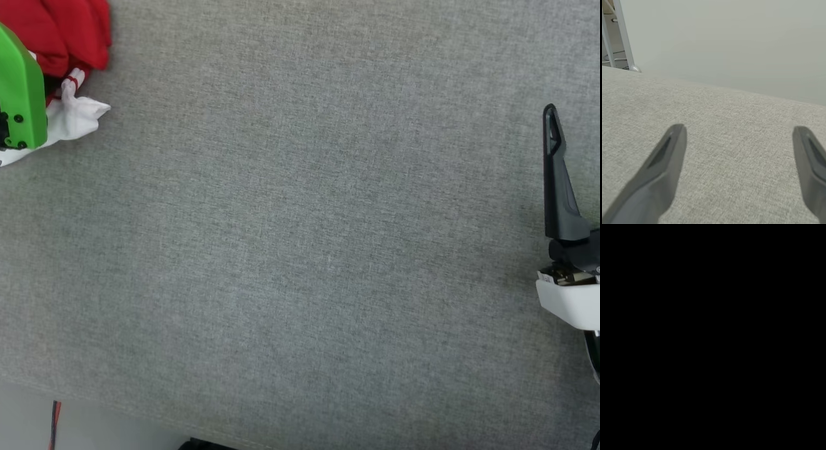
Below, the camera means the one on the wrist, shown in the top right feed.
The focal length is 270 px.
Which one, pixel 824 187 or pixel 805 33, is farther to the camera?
pixel 805 33

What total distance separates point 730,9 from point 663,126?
364 millimetres

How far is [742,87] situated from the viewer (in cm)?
58.9

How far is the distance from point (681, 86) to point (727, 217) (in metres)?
0.208

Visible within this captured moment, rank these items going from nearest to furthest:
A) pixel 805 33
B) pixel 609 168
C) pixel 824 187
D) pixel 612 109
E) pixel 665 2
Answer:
pixel 824 187 < pixel 609 168 < pixel 612 109 < pixel 805 33 < pixel 665 2

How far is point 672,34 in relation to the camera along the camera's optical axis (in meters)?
0.632

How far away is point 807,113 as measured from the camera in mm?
253

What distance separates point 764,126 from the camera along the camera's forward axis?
0.744ft

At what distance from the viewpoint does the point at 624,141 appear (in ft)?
0.707

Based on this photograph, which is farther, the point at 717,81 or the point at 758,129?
the point at 717,81

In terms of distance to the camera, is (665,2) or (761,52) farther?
(665,2)

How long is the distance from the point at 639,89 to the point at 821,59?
0.323 meters

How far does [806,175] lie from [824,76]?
17.20 inches

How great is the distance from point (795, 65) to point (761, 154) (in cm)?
35.3

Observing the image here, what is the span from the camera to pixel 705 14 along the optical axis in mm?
555

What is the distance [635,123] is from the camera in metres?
0.242

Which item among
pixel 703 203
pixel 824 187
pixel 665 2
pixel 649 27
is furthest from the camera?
pixel 649 27

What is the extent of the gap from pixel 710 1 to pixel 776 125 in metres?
0.389

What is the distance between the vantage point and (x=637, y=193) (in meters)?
0.077

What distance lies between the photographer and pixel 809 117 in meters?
0.243

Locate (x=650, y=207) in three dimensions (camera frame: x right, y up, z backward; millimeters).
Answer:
(-18, -27, -76)

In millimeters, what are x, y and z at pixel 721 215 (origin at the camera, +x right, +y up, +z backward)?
(4, -56, -147)

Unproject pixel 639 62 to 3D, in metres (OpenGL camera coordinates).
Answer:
(-0.205, 0.137, -0.748)
